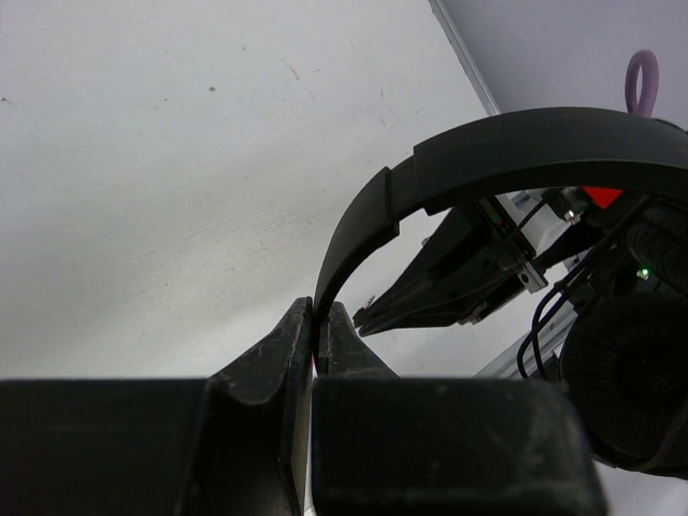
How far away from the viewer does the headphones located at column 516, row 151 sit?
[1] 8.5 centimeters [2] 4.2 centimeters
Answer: 1
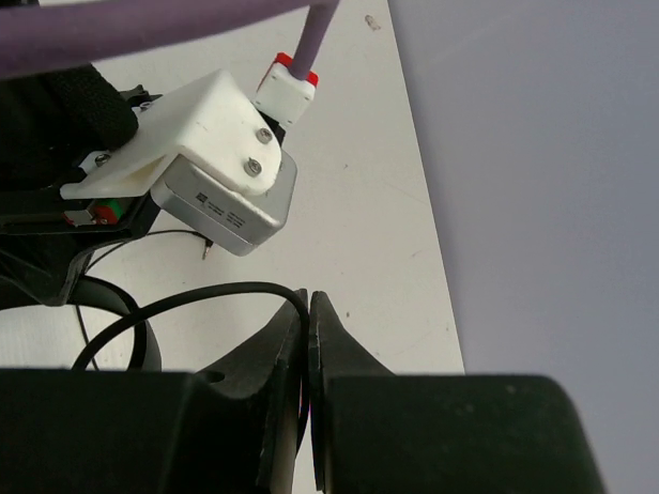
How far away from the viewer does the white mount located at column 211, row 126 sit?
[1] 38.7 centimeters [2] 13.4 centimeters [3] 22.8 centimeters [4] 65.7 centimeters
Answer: 2
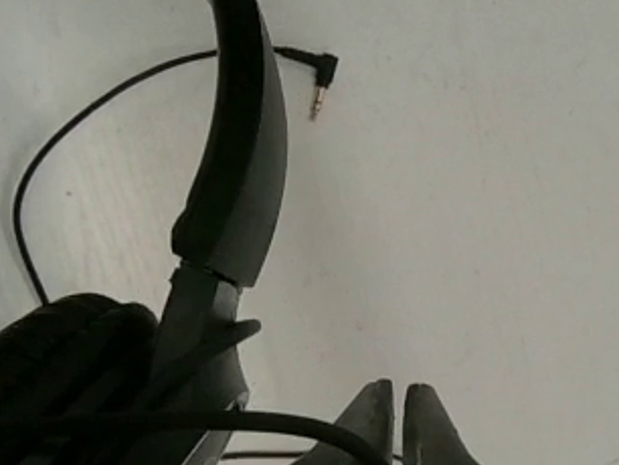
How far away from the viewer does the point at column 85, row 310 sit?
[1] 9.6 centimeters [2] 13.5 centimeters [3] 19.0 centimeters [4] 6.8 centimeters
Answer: 2
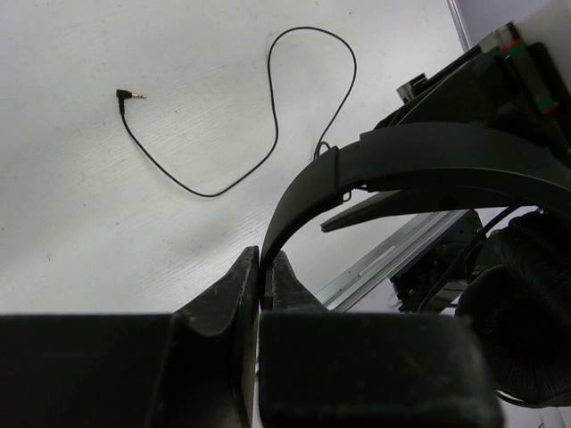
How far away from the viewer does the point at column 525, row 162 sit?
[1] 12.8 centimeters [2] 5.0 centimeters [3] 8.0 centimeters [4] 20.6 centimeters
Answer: 3
